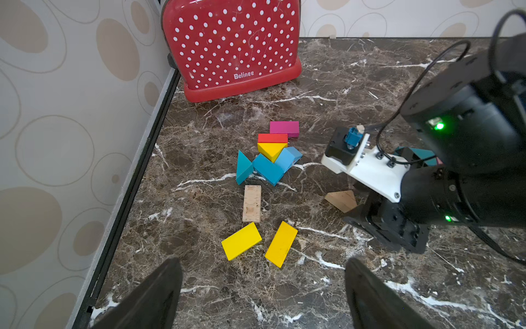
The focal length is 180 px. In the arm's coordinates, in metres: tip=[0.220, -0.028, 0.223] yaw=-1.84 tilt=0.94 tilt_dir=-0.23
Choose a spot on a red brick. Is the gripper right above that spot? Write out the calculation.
Red brick: at (272, 138)
Going straight down, the gripper lands at: (269, 264)
Error right in the picture: about 0.014 m
Error up in the picture: about 0.212 m
Picture right, in the arm's axes = (cos(yaw), sin(yaw)) = (cos(-1.84), sin(-1.84)) = (-0.266, -0.964)
Picture up, in the arm's axes = (-sin(yaw), cos(yaw)) = (0.964, -0.266)
Move = error right * picture right + error up * picture up = 0.014 * (-0.266, -0.964) + 0.212 * (0.964, -0.266) = (0.201, -0.070) m
Target = tip + move = (0.220, -0.028) + (0.201, -0.070) = (0.421, -0.098) m
Length of the move = sqrt(0.201^2 + (-0.070)^2) = 0.213 m
Lined up (within 0.02 m)? 0.213 >= 0.02, so no
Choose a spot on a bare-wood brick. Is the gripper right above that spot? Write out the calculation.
Bare-wood brick: at (252, 203)
Going straight down, the gripper lands at: (269, 264)
Error right in the picture: about -0.026 m
Error up in the picture: about 0.088 m
Picture right, in the arm's axes = (cos(yaw), sin(yaw)) = (cos(-1.84), sin(-1.84)) = (-0.266, -0.964)
Picture up, in the arm's axes = (-sin(yaw), cos(yaw)) = (0.964, -0.266)
Move = error right * picture right + error up * picture up = -0.026 * (-0.266, -0.964) + 0.088 * (0.964, -0.266) = (0.092, 0.002) m
Target = tip + move = (0.220, -0.028) + (0.092, 0.002) = (0.312, -0.026) m
Length of the move = sqrt(0.092^2 + 0.002^2) = 0.092 m
Lined up (within 0.02 m)? 0.092 >= 0.02, so no
